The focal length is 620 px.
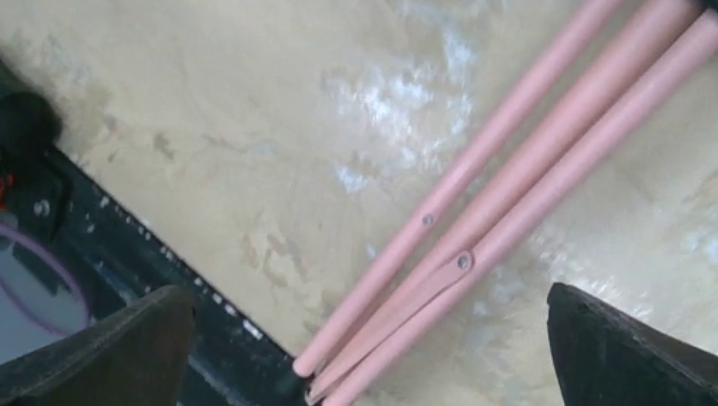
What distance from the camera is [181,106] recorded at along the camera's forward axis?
1.455ft

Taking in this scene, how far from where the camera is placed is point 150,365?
11.9 cm

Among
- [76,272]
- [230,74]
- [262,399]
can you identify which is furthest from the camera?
[76,272]

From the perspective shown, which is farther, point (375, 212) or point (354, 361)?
point (375, 212)

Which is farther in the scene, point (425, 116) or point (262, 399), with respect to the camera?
point (262, 399)

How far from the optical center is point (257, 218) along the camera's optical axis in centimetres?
43.0

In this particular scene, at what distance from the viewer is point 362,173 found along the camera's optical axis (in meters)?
0.379

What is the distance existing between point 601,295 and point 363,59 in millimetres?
186

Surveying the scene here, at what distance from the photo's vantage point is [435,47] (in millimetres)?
339

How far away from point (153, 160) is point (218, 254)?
0.290ft

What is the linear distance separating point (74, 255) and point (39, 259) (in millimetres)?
53

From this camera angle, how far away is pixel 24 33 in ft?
1.694

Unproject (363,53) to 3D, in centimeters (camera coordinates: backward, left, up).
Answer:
(-36.2, -0.3, 8.7)

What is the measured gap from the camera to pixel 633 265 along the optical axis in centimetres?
31.0

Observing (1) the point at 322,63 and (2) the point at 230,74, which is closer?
(1) the point at 322,63

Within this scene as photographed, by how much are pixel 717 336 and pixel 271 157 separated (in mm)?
278

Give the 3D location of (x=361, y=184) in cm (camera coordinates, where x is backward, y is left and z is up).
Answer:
(-38.1, -0.1, 1.1)

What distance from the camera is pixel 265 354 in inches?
17.69

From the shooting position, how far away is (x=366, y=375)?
0.334 m

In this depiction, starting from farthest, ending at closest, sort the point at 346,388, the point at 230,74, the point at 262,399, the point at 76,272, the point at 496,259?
the point at 76,272, the point at 262,399, the point at 230,74, the point at 346,388, the point at 496,259

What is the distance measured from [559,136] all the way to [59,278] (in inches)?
18.36

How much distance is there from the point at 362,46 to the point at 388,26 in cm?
2.0

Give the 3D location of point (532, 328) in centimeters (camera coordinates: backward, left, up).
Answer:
(-34.4, -9.7, -7.1)
